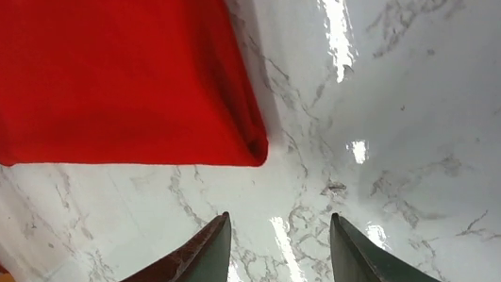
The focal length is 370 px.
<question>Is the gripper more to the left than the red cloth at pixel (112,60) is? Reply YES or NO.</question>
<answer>NO</answer>
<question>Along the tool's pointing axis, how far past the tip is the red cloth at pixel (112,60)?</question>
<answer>Approximately 6.0 cm</answer>
